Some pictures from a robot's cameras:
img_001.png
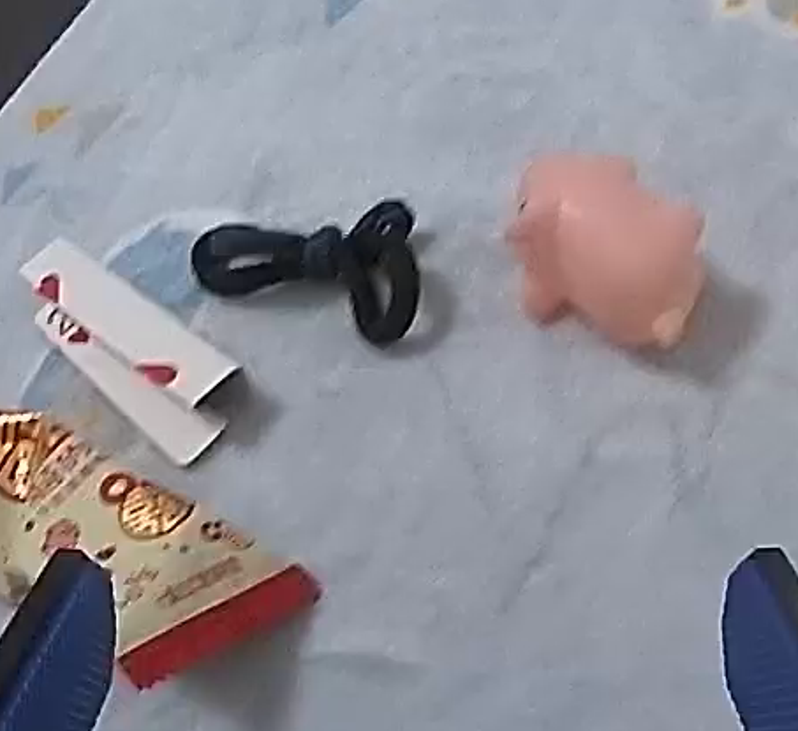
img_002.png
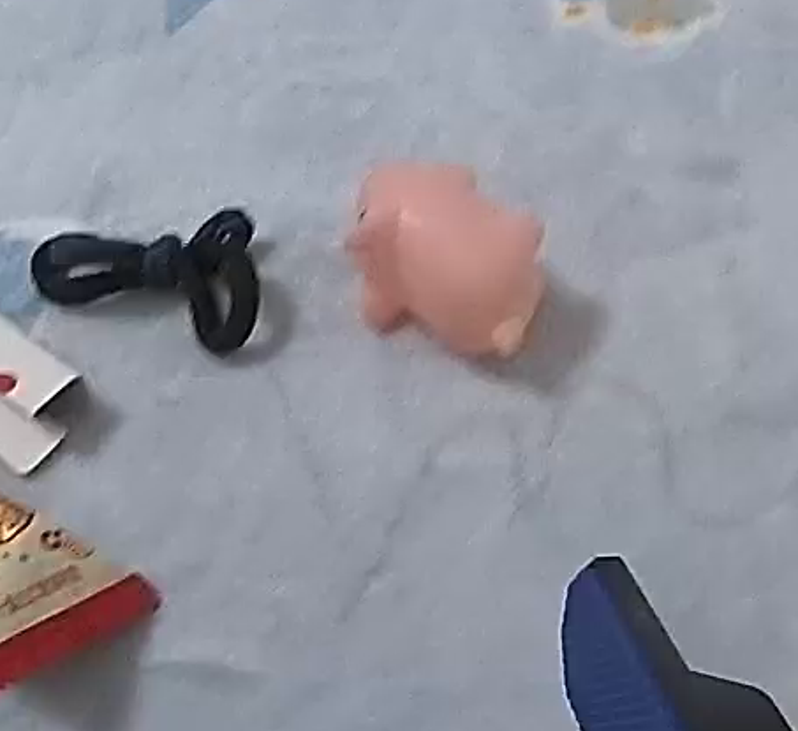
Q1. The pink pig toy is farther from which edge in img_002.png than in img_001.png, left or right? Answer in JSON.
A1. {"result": "right"}

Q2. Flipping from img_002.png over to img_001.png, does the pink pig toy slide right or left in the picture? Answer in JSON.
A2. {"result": "right"}

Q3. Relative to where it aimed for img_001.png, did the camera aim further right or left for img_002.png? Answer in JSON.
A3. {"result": "right"}

